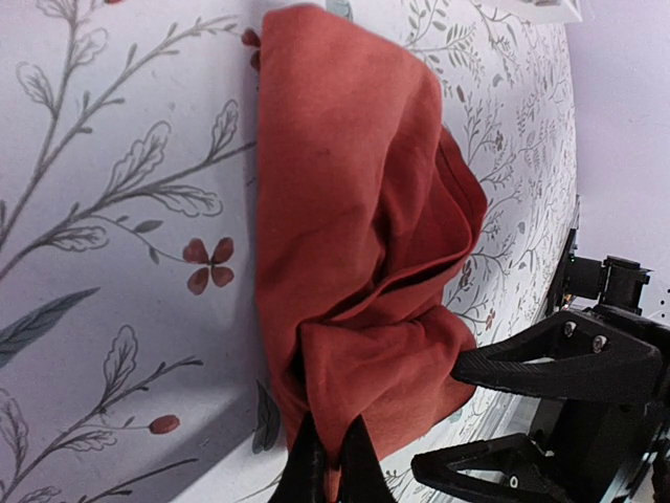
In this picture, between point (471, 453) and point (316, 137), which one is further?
point (471, 453)

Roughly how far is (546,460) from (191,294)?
0.168 meters

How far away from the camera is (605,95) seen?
0.460 m

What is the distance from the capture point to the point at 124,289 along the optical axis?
6.4 cm

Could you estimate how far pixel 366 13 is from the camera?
0.333 ft

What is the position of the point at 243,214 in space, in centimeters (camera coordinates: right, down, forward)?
(-2.1, -0.8, 8.3)

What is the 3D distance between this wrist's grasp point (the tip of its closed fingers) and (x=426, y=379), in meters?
0.034

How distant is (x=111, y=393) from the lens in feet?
0.209

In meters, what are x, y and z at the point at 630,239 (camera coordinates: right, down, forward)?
(0.608, -0.015, 0.551)

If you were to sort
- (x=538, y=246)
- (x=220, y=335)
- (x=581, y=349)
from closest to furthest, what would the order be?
(x=220, y=335)
(x=581, y=349)
(x=538, y=246)

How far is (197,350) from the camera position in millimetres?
79

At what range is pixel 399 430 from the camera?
0.101 m

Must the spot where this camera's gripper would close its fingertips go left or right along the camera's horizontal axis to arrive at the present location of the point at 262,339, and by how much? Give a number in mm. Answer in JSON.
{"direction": "left", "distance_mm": 19}

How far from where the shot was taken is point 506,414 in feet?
1.150

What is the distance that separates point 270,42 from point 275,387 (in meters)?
0.086

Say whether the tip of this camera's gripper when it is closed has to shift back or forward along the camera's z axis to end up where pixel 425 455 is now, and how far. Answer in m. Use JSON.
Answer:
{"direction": "forward", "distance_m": 0.034}

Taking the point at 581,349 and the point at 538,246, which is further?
the point at 538,246

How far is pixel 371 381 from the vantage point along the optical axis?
0.295ft

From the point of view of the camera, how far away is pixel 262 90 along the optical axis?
7.5 cm

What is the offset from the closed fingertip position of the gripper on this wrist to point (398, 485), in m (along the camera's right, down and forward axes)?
(0.039, 0.091, 0.085)

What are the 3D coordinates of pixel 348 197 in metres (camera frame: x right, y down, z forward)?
(0.004, -0.012, 0.084)

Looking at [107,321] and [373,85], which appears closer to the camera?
[107,321]

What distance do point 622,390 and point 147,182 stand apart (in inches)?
6.01

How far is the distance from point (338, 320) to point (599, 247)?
0.764m

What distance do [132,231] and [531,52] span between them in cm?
33.2

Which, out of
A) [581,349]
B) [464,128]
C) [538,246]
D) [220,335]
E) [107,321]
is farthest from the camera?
[538,246]

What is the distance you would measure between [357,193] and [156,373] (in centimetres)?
6.4
